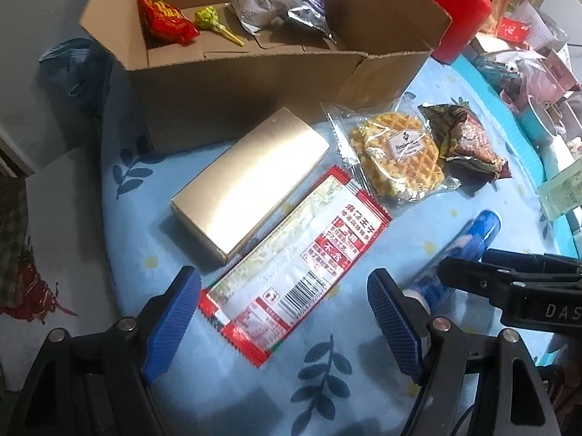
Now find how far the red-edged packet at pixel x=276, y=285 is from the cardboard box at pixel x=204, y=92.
~120 mm

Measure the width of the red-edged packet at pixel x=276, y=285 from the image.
~51 mm

